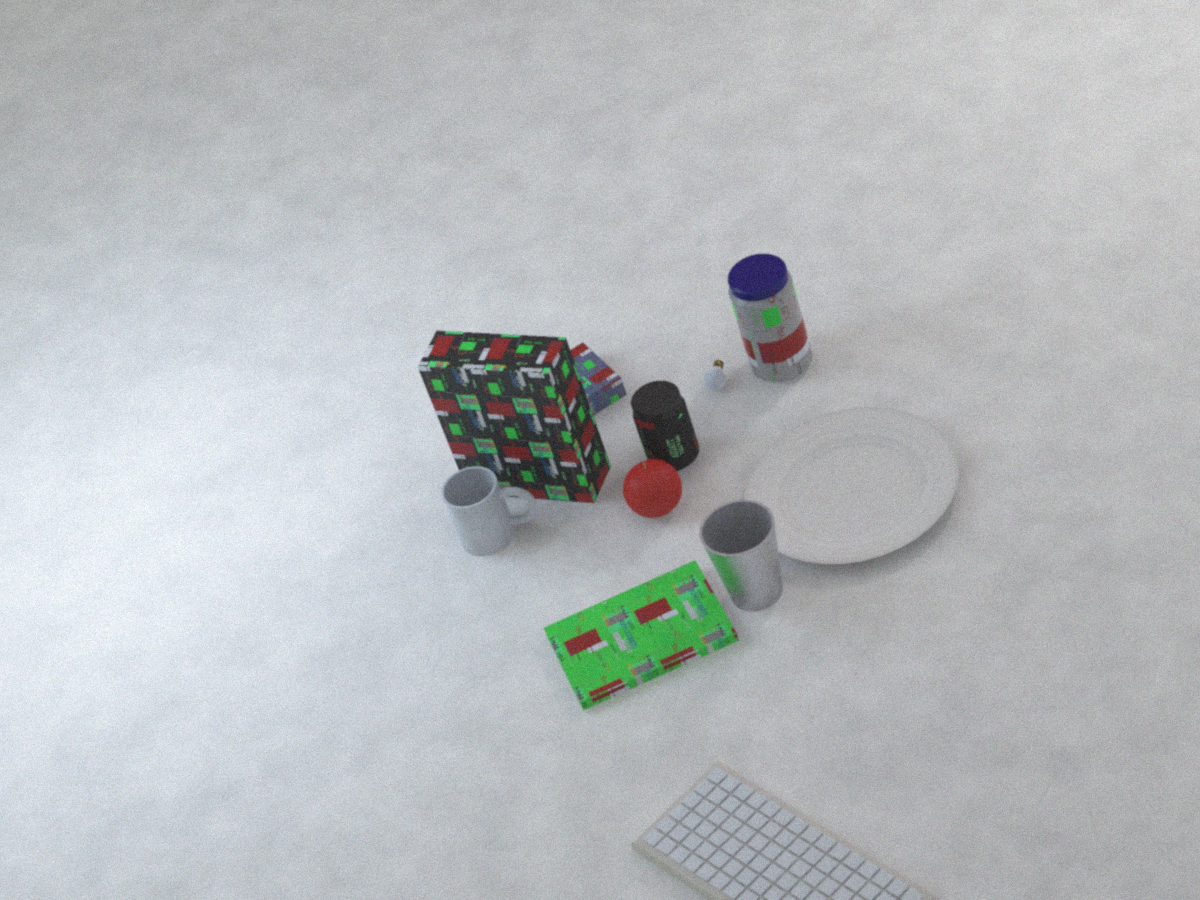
- Depth check: which is nearer the camera, the mug at [483, 510] or the surface at [103, 331]?
= mug at [483, 510]
- I'd like the distance from the camera to the surface at [228, 193]. I need it in metres. Number only.
= 3.91
- Give me the range from the camera to the bulb at [715, 376]. I need it in metres. Number only.
= 3.36
- how far away is the surface at [825, 865] from the camera in this shot
I need it in metres. Number only.
= 2.83
